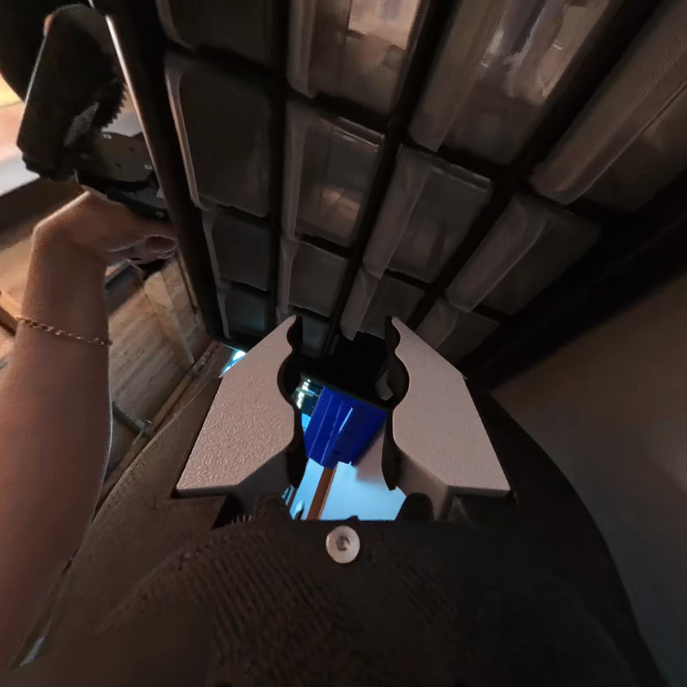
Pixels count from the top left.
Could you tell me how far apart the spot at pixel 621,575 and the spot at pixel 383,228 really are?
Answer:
14.0 centimetres.
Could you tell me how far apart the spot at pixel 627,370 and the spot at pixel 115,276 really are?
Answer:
346.5 centimetres.
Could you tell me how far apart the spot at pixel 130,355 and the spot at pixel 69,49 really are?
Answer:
462.4 centimetres.
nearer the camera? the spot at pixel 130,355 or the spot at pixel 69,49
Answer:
The spot at pixel 69,49.
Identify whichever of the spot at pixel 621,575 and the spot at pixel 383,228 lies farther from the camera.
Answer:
The spot at pixel 383,228.
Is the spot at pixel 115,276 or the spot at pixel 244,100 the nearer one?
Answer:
The spot at pixel 244,100.
